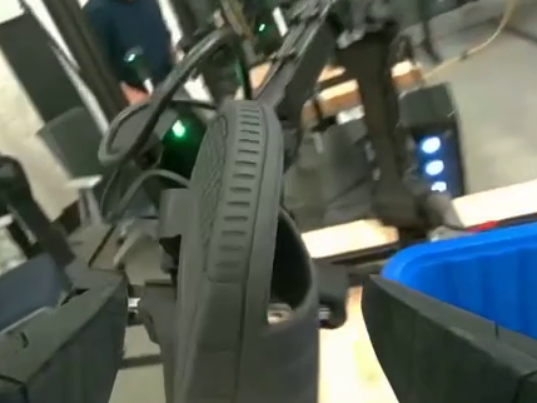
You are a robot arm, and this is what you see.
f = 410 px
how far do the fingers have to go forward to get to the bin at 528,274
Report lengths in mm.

258mm

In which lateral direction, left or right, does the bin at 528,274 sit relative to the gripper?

right

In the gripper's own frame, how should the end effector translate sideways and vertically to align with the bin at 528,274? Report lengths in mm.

right by 295mm; down by 130mm

